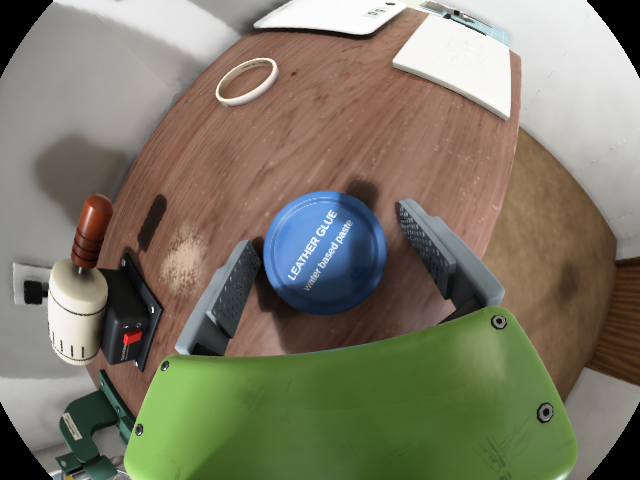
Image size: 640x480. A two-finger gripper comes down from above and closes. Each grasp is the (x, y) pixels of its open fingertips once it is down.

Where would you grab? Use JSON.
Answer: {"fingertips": [[217, 102], [279, 65]]}

